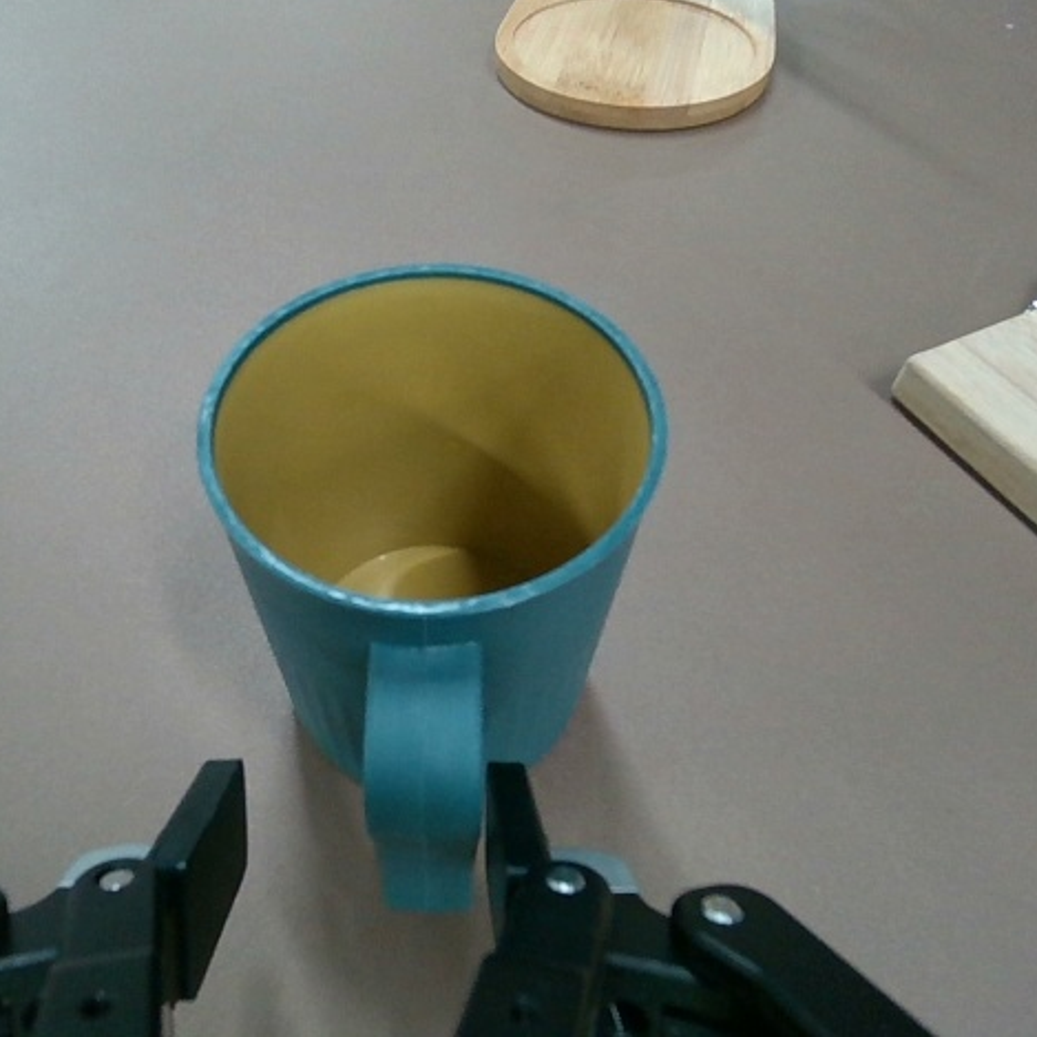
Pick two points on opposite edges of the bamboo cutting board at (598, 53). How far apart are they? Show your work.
Actual size ≈ 13.6 cm
Opposite edges: (496, 53), (774, 53)
Size in pixels = 774 − 496 = 278 px
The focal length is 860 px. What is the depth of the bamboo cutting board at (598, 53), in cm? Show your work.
Depth = focal length × actual size / size in pixels = 860 × 13.6 / 278 = 42.1 cm
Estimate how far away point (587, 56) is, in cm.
42.3
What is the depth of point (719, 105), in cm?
39.2
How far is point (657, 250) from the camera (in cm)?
33.9
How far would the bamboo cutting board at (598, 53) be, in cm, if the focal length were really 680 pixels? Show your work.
Depth = focal length × actual size / size in pixels = 680 × 13.6 / 278 = 33.3 cm
